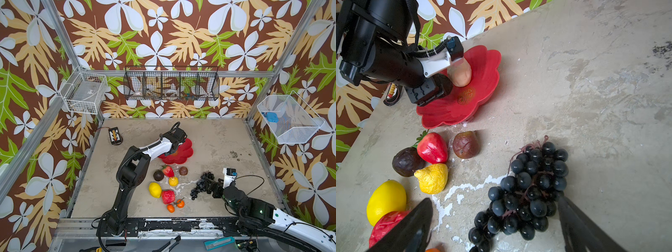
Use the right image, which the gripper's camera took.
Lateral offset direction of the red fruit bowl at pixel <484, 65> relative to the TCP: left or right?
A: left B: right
A
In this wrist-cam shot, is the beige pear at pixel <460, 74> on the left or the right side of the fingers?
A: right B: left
B
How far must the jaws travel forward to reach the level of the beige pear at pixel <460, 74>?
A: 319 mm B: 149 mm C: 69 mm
A
